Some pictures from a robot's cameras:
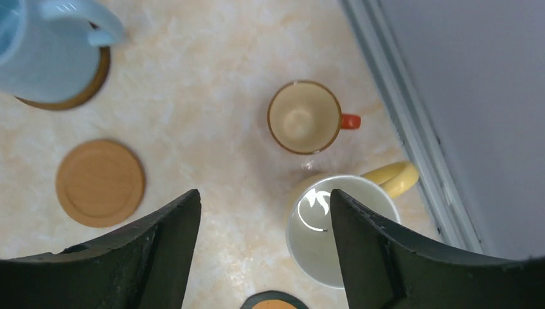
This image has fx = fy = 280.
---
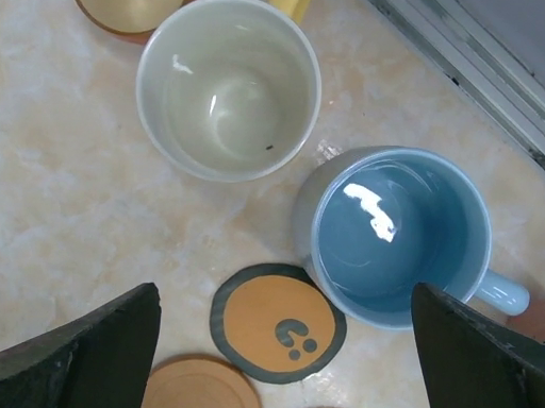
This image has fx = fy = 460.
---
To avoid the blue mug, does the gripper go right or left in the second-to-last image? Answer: right
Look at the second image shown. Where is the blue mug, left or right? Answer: right
